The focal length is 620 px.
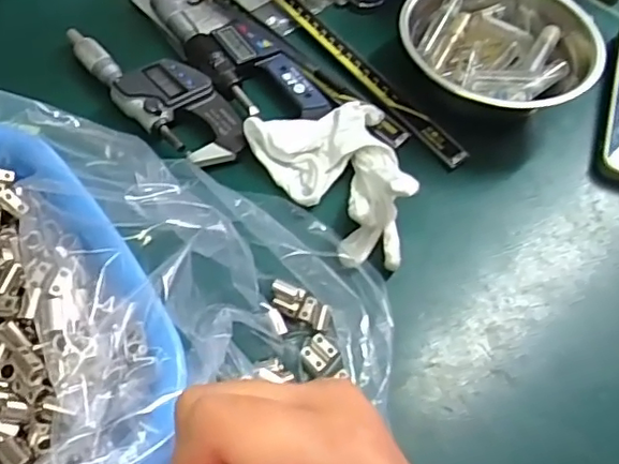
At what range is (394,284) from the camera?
1.205 ft

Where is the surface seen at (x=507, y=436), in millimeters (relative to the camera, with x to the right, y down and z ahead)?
(99, 103, 329)

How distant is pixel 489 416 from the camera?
13.09 inches

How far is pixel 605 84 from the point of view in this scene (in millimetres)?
470

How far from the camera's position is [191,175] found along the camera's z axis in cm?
34.0

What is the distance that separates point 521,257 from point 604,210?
0.069 meters

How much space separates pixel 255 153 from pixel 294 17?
0.474 feet

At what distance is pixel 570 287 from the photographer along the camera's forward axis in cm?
37.9

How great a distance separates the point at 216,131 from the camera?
15.73 inches

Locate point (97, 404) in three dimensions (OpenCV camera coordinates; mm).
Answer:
(-81, 66, 234)

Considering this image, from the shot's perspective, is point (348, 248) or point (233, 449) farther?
point (348, 248)

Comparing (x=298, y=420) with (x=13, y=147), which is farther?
(x=13, y=147)

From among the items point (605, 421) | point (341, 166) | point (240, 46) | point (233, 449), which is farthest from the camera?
point (240, 46)

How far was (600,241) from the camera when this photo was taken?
1.304 ft

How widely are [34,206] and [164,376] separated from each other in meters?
0.116

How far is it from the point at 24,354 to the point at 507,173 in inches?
12.39

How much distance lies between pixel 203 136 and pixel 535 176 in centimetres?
21.8

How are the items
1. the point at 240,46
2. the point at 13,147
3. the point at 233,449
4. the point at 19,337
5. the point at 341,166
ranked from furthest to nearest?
the point at 240,46 > the point at 341,166 > the point at 13,147 > the point at 19,337 > the point at 233,449

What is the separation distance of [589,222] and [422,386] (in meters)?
0.161

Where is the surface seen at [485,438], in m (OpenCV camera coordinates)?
(0.087, 0.104, 0.326)

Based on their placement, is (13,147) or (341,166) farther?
(341,166)

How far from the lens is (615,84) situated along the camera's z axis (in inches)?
18.09

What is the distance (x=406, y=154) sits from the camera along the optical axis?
16.35 inches
